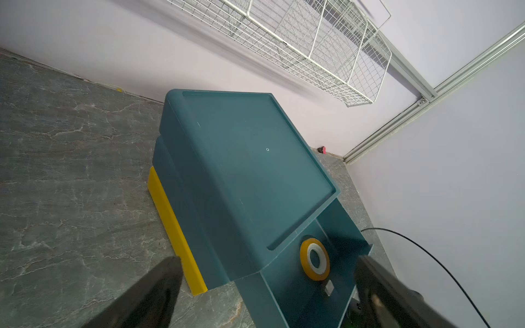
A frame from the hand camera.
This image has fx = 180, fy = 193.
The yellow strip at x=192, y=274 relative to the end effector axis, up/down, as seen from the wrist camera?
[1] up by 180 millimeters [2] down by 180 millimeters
[2] down by 180 millimeters
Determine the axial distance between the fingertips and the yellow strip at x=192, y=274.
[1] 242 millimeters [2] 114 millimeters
[2] 114 millimeters
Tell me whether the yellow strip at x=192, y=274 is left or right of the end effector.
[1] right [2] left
[2] left
